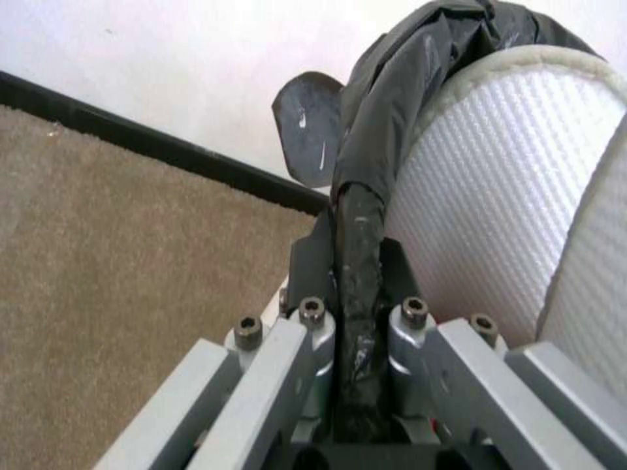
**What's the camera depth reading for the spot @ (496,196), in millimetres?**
156 millimetres

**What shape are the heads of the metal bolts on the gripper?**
Round, with a hole in the middle

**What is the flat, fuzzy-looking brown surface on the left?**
Carpet

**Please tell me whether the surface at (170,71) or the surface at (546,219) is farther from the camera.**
the surface at (170,71)

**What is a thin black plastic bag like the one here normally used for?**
It is normally used to line a bin and hold rubbish.

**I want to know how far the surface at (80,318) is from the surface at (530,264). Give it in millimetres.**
515 millimetres

